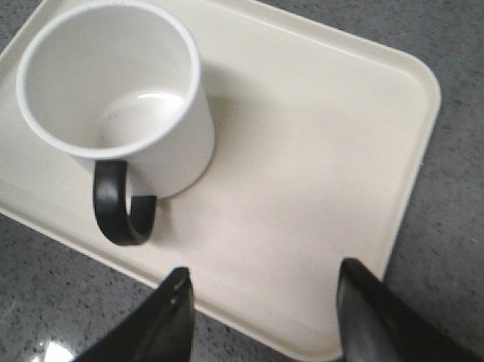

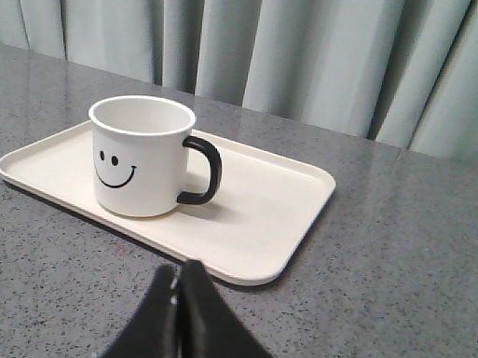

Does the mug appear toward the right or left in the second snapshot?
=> left
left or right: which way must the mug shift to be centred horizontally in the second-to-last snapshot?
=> right
